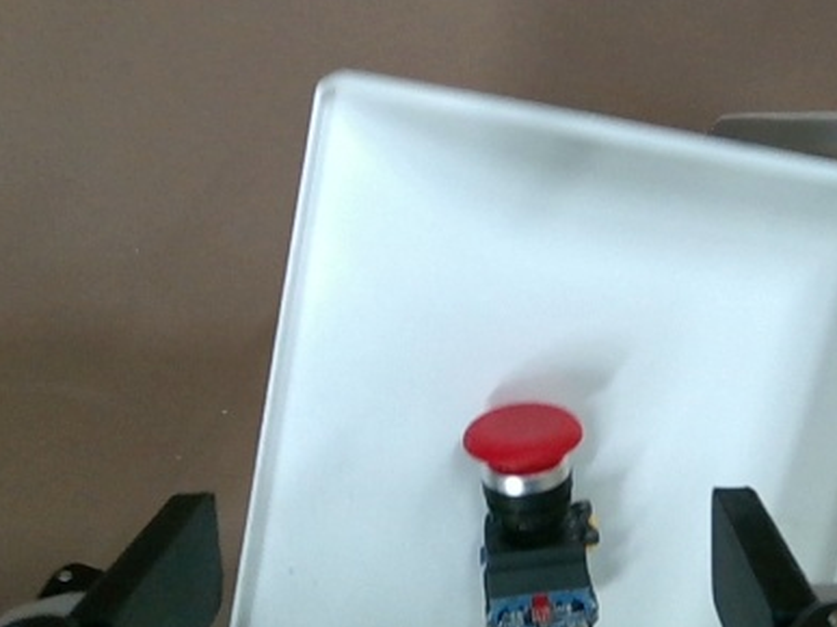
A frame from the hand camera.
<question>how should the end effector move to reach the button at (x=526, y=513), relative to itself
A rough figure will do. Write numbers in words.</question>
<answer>Right: one centimetre, down: five centimetres, forward: nine centimetres</answer>
